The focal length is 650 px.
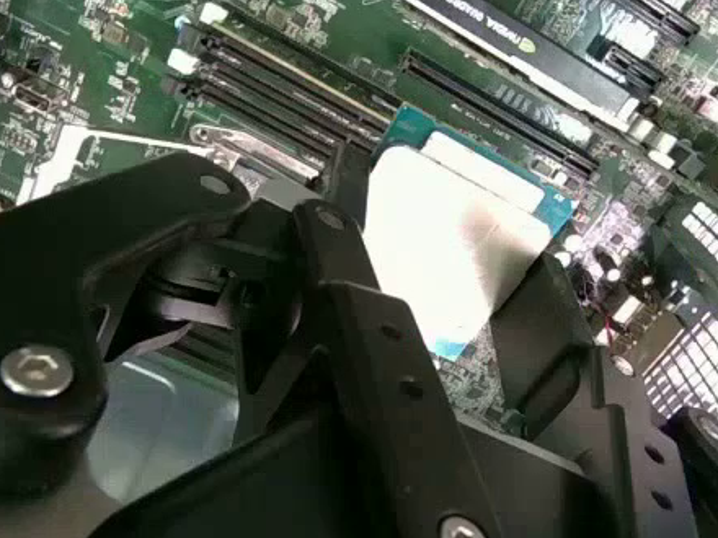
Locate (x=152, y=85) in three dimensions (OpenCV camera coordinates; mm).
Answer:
(-101, -90, 322)

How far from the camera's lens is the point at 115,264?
85 millimetres

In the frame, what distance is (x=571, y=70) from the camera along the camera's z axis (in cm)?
30.1

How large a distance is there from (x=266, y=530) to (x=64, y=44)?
0.313 meters

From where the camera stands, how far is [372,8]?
0.967ft

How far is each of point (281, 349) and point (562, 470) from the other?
0.155 ft

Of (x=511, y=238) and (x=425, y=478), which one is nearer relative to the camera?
(x=425, y=478)

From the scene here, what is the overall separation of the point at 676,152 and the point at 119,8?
10.83 inches

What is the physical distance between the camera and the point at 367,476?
2.82 inches

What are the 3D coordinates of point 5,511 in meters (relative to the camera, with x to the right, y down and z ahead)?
(-0.034, 0.023, 0.063)

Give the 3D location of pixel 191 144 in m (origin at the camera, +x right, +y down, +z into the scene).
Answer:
(-0.085, -0.064, 0.335)

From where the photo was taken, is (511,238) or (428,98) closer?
(511,238)

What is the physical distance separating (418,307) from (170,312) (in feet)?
0.226

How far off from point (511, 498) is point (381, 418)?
22mm

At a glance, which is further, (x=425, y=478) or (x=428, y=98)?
(x=428, y=98)

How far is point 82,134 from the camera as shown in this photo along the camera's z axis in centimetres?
33.4

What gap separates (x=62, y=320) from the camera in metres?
0.073

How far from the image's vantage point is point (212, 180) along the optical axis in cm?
11.1

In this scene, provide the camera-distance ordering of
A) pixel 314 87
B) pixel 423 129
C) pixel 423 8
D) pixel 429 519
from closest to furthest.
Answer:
1. pixel 429 519
2. pixel 423 129
3. pixel 423 8
4. pixel 314 87

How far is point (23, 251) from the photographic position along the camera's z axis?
0.079m

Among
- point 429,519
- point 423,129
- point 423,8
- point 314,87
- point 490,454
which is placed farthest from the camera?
point 314,87

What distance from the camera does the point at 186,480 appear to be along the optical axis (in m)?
0.068

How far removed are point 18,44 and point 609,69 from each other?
284 millimetres
